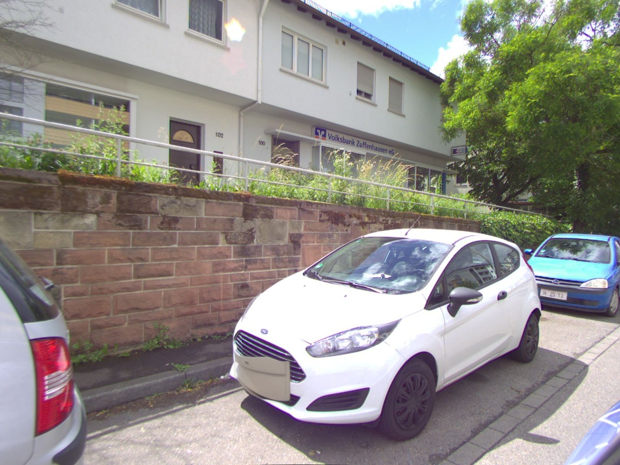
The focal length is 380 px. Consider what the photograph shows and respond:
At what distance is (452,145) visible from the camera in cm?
1892

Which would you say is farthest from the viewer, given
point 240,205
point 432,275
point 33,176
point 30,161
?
point 432,275

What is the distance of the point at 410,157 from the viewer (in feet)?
59.3

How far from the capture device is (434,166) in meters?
18.7

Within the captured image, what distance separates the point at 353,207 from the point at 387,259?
128 centimetres

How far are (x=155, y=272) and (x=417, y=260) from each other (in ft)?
9.87

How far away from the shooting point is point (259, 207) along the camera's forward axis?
189 inches

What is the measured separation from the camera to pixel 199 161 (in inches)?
429

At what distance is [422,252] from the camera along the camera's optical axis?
4662mm

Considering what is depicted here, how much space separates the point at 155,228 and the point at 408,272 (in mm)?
2952

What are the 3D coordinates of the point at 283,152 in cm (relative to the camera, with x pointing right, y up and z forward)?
(-92, 260, 1303)

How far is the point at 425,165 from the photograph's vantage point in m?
18.1

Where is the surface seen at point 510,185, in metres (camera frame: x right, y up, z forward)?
(12.40, 2.84, 23.98)

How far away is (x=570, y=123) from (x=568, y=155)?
5.48 ft

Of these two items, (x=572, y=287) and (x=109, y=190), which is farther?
(x=572, y=287)

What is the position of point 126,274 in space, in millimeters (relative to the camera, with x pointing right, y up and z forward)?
(-1823, -399, 3796)

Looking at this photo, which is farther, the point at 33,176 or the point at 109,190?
the point at 109,190

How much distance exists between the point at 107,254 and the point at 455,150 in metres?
18.0

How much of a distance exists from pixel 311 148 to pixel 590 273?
355 inches

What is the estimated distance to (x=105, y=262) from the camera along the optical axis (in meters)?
3.65

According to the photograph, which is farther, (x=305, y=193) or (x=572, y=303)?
(x=572, y=303)

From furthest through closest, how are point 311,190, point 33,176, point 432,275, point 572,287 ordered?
point 572,287 > point 311,190 > point 432,275 > point 33,176

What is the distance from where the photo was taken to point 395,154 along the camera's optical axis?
1688cm
